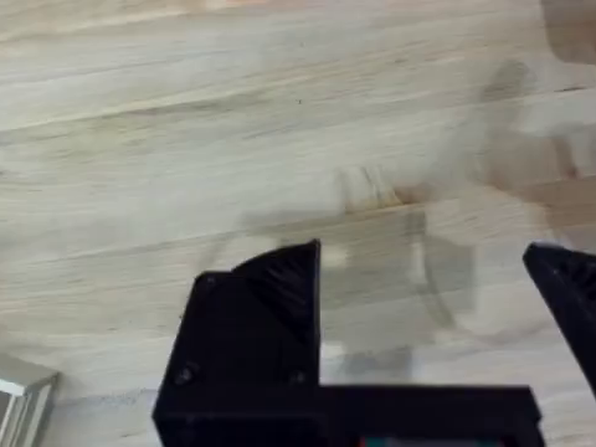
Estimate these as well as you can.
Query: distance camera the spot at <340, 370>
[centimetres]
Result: Roughly 44.1 centimetres.
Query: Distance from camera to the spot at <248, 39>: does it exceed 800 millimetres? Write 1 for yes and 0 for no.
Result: 0
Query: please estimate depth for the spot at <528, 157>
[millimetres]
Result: The camera is 446 millimetres from the spot at <528, 157>.
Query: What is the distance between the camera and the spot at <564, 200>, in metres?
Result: Roughly 0.441 metres.
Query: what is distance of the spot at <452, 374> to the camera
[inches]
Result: It's roughly 17.1 inches from the lens.
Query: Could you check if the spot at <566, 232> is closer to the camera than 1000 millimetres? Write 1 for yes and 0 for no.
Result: 1
